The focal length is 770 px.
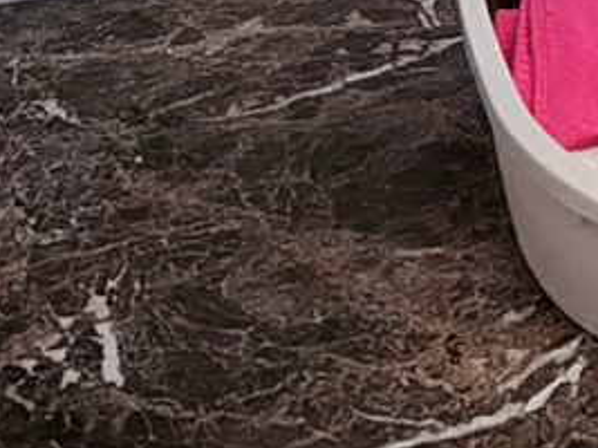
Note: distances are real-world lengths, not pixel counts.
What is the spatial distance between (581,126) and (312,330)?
0.106 m

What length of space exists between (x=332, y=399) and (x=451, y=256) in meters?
0.069

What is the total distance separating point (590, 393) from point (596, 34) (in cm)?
11.3

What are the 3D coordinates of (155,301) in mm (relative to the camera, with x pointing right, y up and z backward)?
(-48, -26, -255)

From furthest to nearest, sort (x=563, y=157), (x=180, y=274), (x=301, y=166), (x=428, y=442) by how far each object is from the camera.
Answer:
(x=301, y=166), (x=180, y=274), (x=428, y=442), (x=563, y=157)

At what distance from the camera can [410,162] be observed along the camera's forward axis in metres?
0.297

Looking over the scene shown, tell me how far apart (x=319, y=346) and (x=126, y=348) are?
61 mm

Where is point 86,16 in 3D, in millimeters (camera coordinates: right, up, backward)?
(-115, 111, -394)

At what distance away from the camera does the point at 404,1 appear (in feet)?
1.268

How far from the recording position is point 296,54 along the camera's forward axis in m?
0.356

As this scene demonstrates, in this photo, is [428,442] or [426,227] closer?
[428,442]

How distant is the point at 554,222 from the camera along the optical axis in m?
0.194

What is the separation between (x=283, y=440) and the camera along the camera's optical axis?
0.217m

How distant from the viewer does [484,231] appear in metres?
0.271

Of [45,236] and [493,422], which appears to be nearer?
[493,422]

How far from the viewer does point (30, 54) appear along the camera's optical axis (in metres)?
0.369

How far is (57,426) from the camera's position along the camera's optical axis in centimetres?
22.0

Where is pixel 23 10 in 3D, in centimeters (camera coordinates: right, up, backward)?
(-15.6, 11.9, -40.3)

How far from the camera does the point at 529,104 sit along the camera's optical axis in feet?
0.758

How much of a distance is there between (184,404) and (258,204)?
3.46 inches

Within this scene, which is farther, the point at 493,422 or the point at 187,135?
the point at 187,135

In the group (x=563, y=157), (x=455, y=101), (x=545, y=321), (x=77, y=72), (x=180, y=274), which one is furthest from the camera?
(x=77, y=72)

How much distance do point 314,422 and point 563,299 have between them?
8.1cm
